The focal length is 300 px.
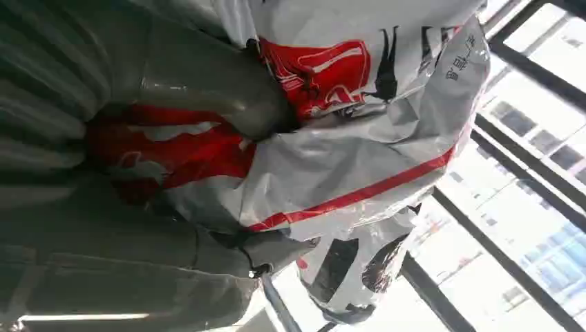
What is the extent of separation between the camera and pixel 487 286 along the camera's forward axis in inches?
74.72

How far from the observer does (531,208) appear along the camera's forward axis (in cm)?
184.9

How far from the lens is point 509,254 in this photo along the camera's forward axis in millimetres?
1866

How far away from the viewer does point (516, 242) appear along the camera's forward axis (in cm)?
185.5

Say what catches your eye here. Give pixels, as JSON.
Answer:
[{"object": "parcel", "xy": [360, 159]}]

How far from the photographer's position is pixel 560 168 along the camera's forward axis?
1825mm

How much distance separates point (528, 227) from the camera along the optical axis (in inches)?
72.43

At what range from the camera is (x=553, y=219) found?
70.19 inches

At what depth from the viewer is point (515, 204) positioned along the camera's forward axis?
1894 mm
